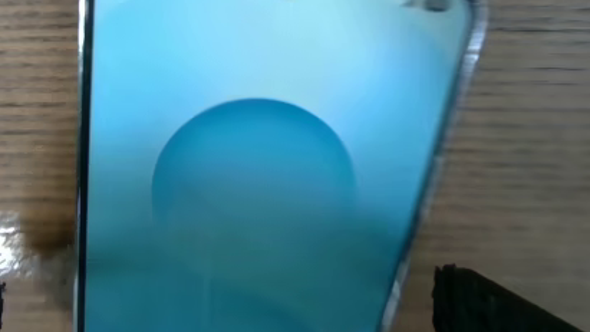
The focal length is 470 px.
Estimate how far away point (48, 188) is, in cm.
10.2
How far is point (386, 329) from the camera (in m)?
0.12
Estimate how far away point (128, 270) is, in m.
0.10
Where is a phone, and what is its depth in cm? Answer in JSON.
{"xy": [276, 61], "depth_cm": 8.4}
